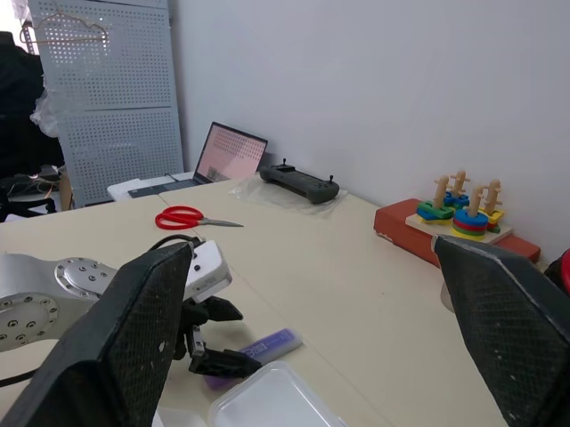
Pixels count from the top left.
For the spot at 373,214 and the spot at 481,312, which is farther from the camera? the spot at 373,214
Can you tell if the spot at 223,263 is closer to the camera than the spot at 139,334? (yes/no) no
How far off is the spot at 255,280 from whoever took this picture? 536 millimetres
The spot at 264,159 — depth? 1239 millimetres
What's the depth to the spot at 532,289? 66 millimetres
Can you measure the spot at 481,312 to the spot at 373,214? 720 millimetres
